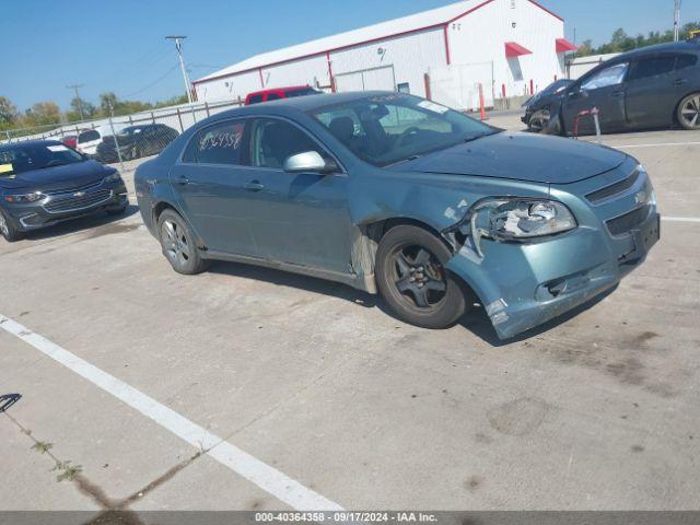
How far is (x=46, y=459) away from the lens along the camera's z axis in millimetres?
3387

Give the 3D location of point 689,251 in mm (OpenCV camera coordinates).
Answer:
(2816, -95, 5094)

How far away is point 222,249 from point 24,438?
8.35 feet

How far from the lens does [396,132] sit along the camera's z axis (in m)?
4.71

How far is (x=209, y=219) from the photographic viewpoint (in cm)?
573

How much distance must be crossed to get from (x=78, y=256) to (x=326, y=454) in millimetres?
6563

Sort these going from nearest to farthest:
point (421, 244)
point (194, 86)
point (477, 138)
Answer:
point (421, 244), point (477, 138), point (194, 86)

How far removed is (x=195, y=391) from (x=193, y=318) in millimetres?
1431

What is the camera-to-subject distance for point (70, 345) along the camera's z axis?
16.6 feet

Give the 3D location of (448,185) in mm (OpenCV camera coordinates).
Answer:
(610, -475, 3787)

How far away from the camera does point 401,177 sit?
13.3 feet

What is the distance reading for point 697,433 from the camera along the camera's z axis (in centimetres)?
280

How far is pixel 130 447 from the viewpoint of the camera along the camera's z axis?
11.1 ft

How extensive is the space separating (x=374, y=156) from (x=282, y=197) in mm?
847

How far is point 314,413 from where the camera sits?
11.3 ft

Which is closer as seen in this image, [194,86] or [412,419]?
[412,419]

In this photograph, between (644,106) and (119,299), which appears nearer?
(119,299)

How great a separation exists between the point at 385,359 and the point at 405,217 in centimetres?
93

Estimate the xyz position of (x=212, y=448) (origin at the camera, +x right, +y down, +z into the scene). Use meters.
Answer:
(-0.73, 0.99, 3.26)

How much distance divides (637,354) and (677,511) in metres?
1.32

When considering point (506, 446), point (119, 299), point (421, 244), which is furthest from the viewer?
point (119, 299)

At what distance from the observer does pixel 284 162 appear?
173 inches

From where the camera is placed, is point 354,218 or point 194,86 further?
point 194,86
